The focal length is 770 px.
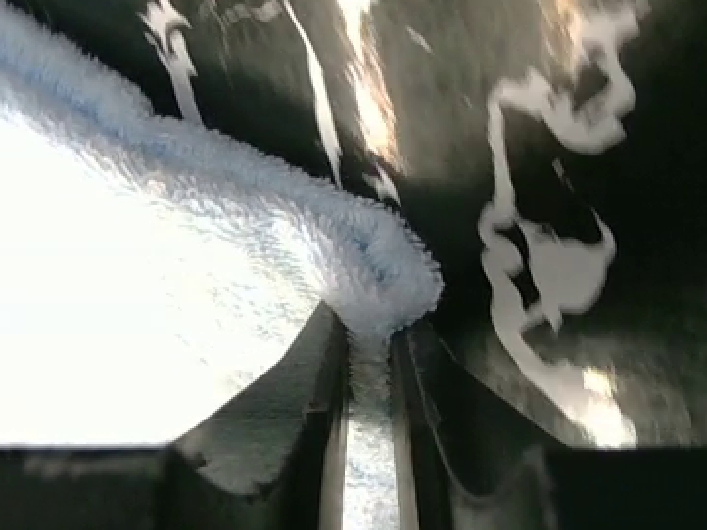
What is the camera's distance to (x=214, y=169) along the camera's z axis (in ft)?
0.47

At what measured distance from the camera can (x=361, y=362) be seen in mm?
139

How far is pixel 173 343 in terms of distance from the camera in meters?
0.18

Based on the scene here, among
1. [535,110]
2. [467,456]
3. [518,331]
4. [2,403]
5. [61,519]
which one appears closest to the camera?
[61,519]

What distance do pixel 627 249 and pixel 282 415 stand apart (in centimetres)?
5.9

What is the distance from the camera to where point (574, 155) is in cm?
11.2

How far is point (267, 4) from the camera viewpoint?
130 mm

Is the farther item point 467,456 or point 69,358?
point 69,358

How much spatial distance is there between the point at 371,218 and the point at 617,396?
5.2 centimetres

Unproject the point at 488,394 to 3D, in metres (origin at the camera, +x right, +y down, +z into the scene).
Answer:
(0.017, 0.016, 0.097)

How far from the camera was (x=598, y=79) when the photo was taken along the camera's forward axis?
0.339ft

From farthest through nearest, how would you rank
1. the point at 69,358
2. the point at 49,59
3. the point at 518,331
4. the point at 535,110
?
the point at 69,358, the point at 49,59, the point at 518,331, the point at 535,110

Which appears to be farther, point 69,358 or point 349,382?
point 69,358

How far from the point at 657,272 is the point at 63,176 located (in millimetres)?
120

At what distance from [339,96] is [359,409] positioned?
0.06 metres

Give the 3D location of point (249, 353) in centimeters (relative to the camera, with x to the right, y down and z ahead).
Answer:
(-2.2, 1.8, 16.4)

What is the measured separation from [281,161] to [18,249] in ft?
0.29

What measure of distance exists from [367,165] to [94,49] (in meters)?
0.07

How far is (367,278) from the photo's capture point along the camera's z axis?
0.13m

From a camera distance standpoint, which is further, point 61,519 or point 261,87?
point 261,87

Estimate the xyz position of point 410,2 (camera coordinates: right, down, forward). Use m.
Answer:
(0.009, -0.040, 0.114)

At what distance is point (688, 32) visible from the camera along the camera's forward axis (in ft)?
0.31

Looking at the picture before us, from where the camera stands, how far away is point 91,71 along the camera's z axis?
15.7cm
